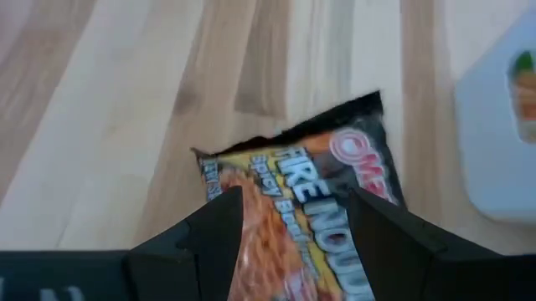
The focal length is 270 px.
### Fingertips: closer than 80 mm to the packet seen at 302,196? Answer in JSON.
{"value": true}

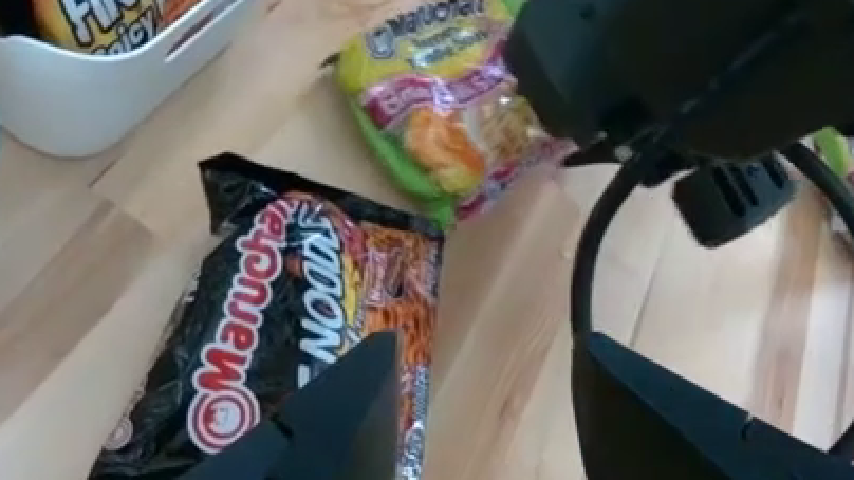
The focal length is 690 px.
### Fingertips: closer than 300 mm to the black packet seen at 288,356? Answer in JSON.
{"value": true}

